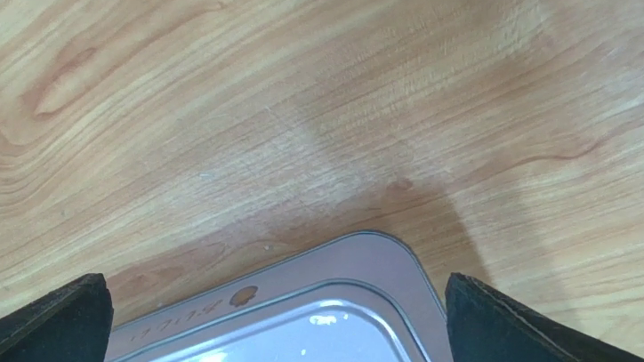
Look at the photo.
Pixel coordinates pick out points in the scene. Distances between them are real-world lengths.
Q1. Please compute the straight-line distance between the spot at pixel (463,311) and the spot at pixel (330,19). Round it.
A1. 12 cm

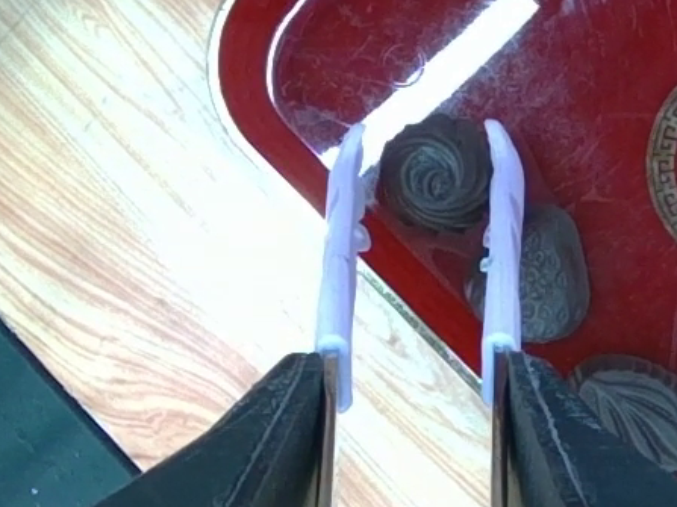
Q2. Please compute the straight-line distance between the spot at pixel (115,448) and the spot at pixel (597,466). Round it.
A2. 21 cm

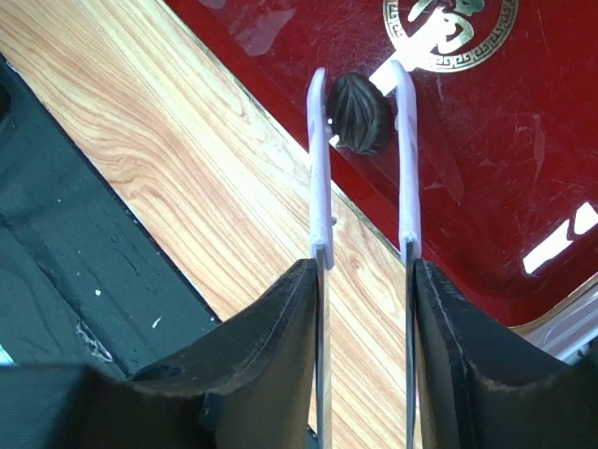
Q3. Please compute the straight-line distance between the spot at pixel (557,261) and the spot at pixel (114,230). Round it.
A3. 22 cm

